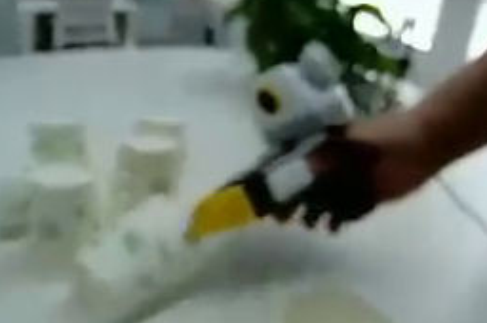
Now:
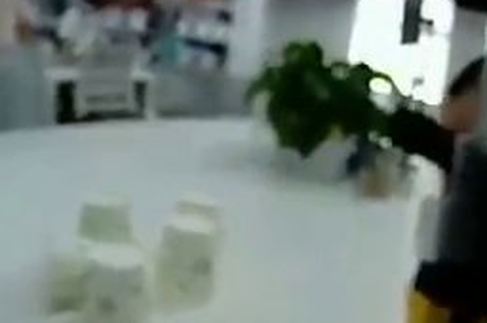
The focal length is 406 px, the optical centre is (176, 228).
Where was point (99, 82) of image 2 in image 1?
[78, 13]
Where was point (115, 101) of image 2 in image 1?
[95, 32]
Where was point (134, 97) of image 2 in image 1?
[114, 28]
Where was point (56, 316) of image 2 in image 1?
[5, 244]
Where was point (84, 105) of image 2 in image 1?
[63, 36]
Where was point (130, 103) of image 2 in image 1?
[110, 34]
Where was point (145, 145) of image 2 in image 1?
[119, 71]
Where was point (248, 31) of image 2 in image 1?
out of view
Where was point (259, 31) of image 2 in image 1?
out of view
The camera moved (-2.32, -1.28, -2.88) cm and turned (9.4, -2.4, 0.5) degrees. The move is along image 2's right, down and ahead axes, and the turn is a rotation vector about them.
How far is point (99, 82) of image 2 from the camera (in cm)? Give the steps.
Same point in image 1: (78, 13)
Lens distortion: too large to triangulate
Estimated depth ≈ 283.1 cm
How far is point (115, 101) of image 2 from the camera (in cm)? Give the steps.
Same point in image 1: (95, 32)
Lens distortion: too large to triangulate
Estimated depth ≈ 292.0 cm
